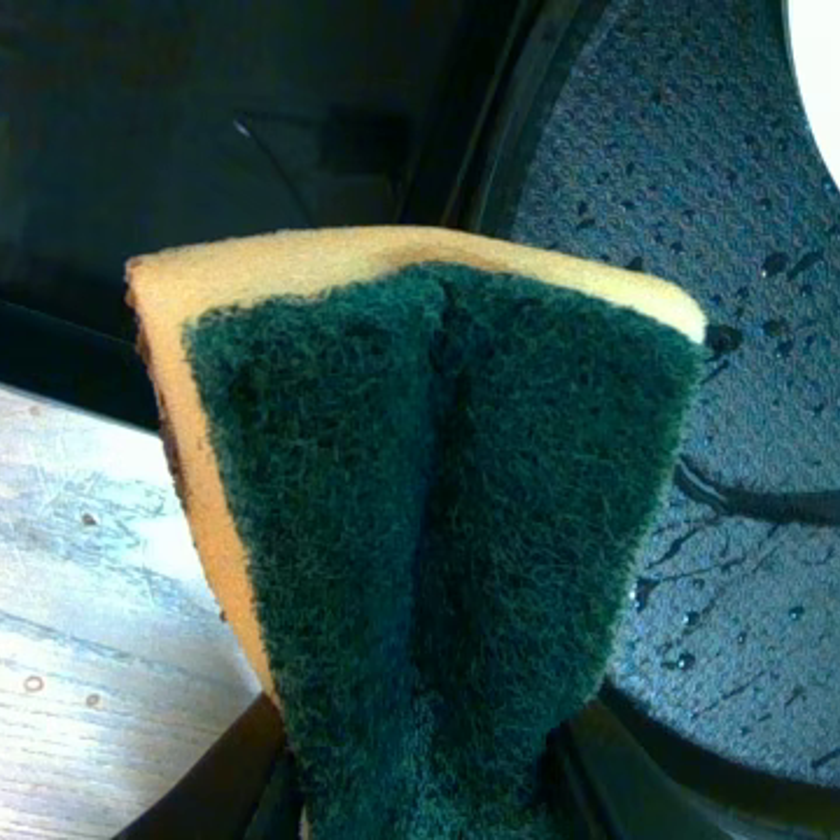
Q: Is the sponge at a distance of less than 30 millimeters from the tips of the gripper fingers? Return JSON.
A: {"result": false}
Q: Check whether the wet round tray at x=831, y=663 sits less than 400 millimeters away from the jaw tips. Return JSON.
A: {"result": true}
